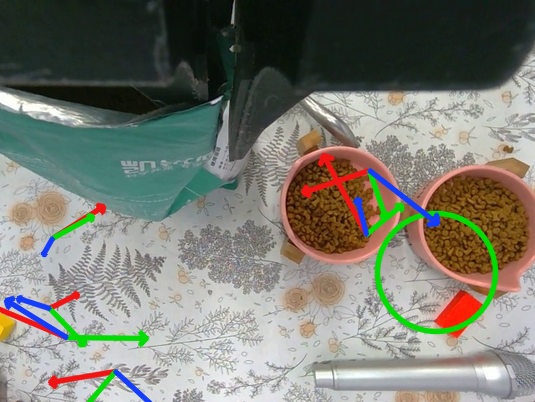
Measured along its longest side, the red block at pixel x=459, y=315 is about 5.1 cm.
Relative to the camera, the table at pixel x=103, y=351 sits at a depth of 45.9 cm.
